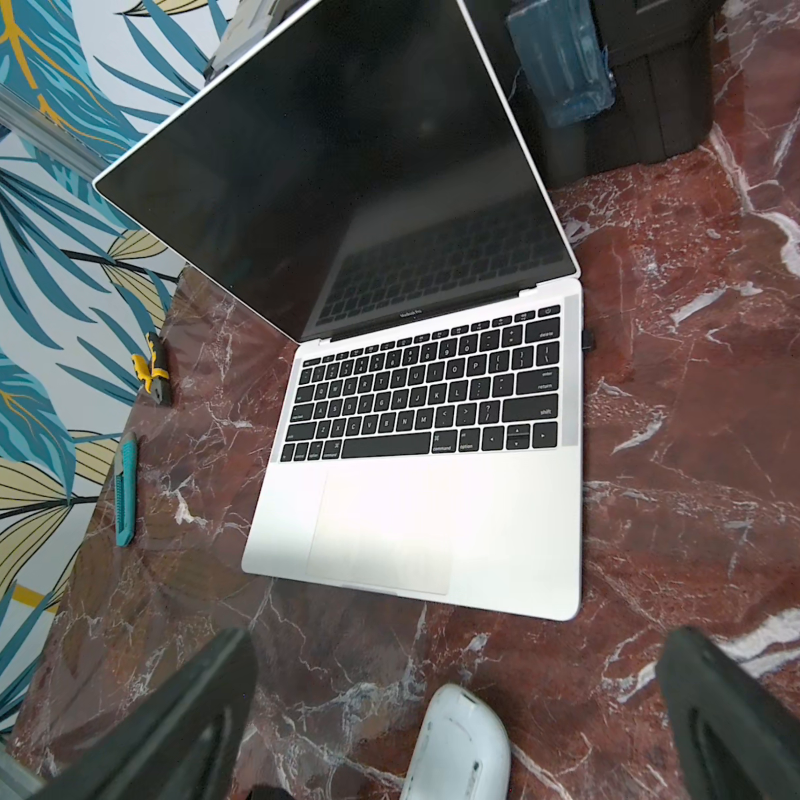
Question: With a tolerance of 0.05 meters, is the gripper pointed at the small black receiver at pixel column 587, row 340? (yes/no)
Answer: no

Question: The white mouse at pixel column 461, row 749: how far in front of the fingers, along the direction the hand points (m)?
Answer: 0.071

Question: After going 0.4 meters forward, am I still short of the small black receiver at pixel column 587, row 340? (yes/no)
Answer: no

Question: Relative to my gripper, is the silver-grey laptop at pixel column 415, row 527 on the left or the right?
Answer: left

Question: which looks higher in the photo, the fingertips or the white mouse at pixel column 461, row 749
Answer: the fingertips

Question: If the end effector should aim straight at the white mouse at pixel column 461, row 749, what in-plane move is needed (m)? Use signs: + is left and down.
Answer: -0.002, +0.173

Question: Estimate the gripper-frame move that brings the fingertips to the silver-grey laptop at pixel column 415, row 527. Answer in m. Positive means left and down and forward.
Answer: +0.031, +0.135, +0.184

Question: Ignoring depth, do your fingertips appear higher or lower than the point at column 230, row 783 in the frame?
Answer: higher

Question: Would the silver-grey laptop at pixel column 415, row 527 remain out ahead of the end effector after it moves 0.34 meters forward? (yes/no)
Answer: no

